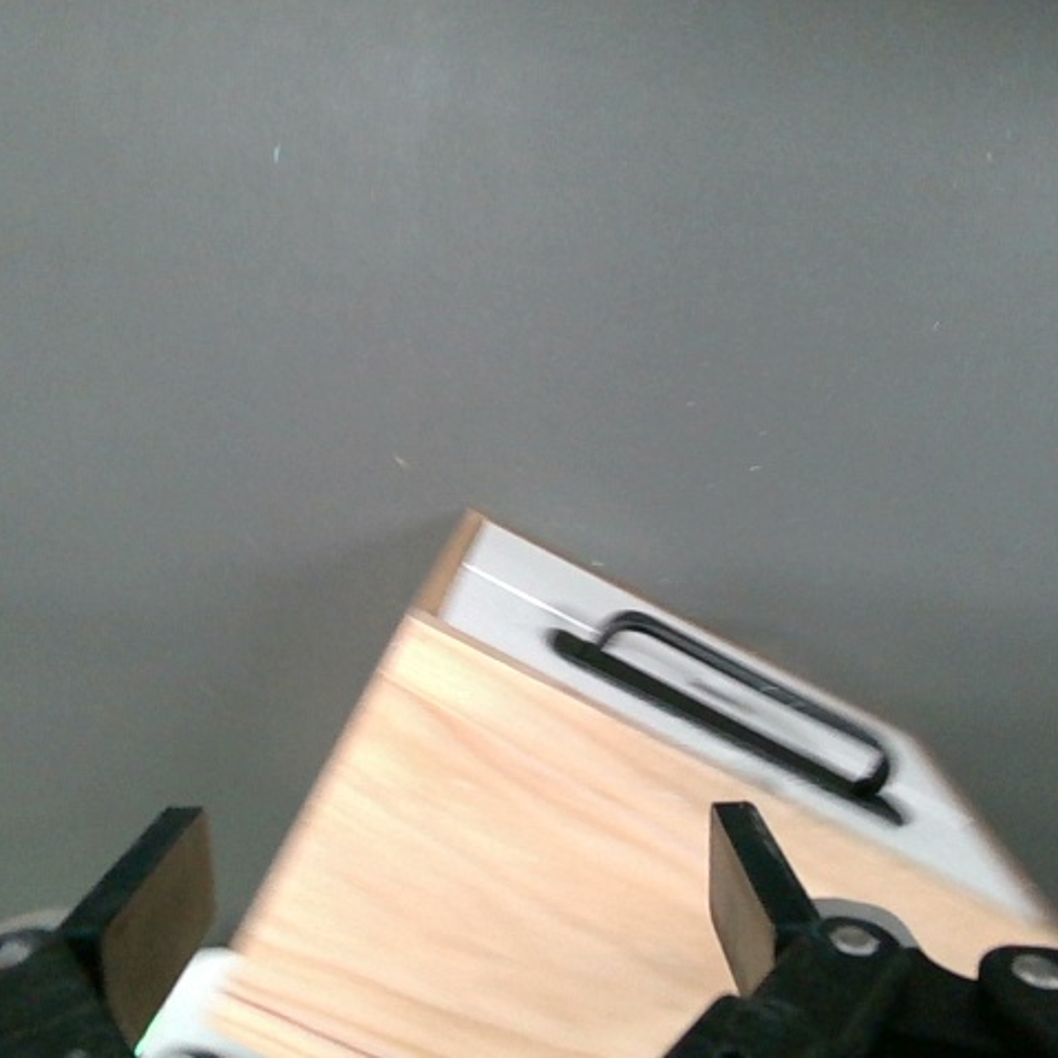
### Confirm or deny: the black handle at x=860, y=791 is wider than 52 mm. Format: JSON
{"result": false}

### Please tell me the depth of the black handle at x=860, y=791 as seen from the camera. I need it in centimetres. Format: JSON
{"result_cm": 43.4}

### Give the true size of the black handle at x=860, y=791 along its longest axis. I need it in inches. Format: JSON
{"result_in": 6.6}

